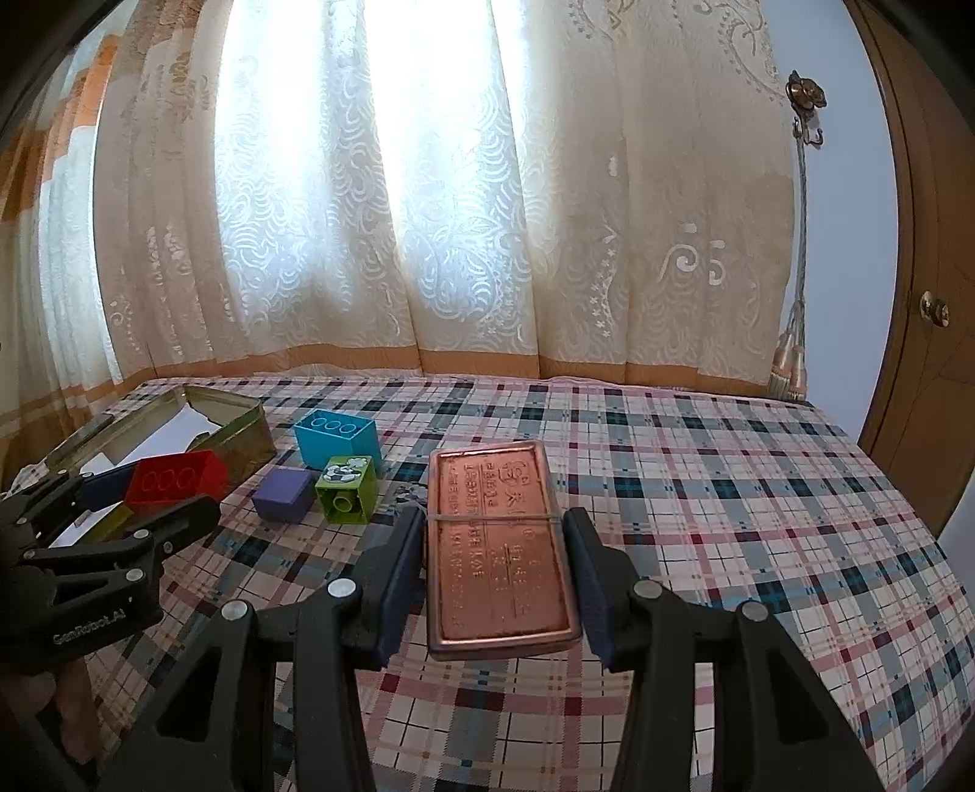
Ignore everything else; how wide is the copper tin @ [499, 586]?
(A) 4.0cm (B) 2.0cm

A

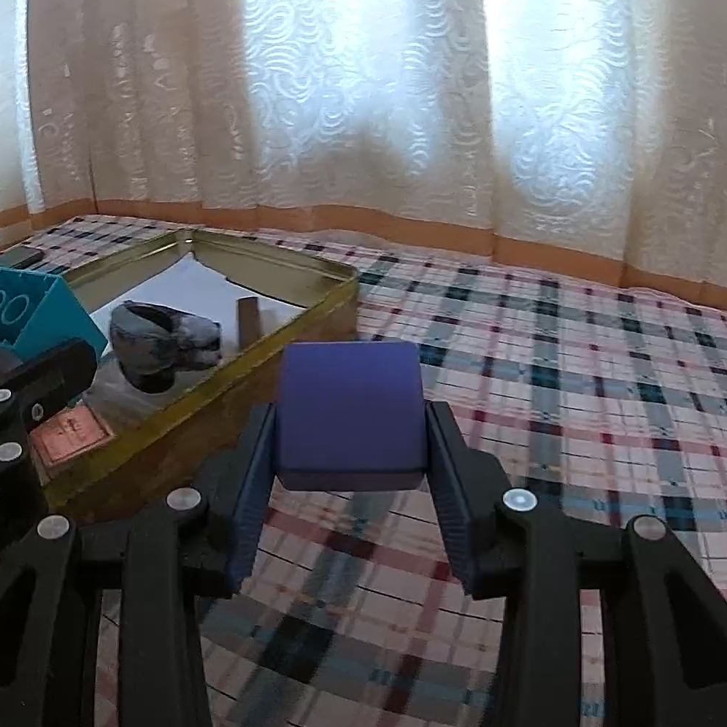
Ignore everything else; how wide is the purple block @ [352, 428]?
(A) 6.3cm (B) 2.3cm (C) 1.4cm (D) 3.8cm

D

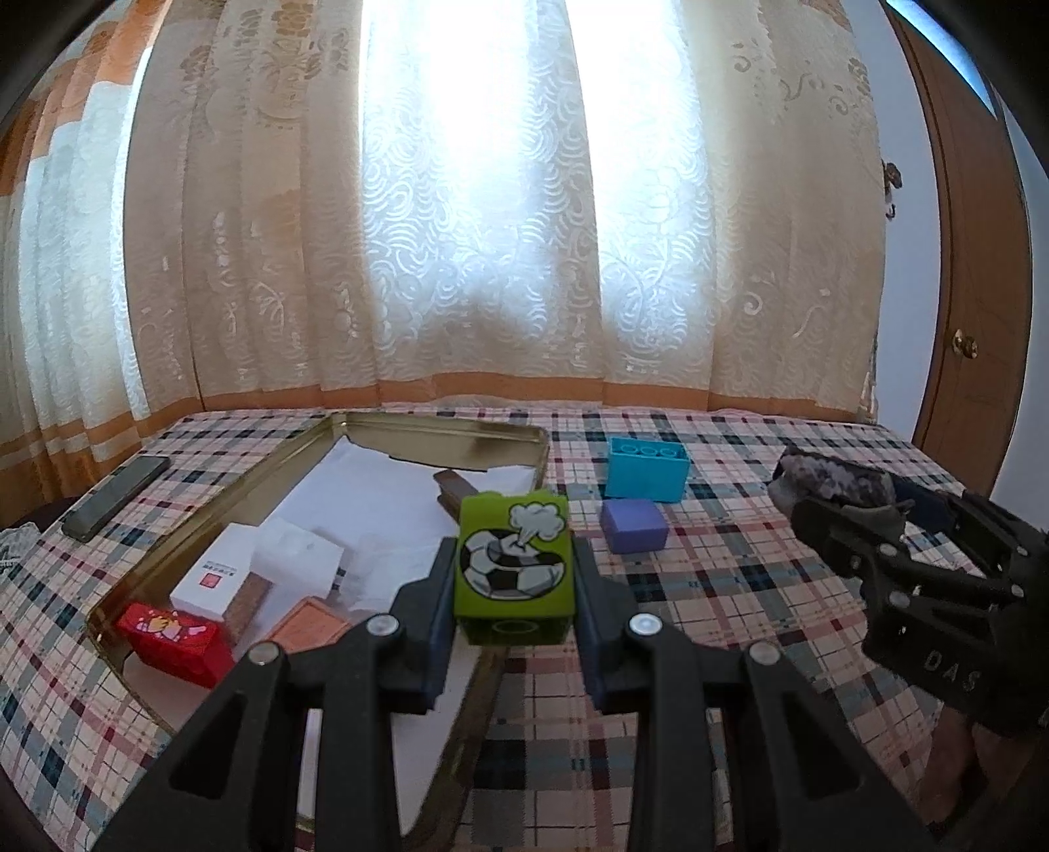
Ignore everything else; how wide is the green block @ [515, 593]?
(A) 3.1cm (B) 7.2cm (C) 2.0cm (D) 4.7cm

A

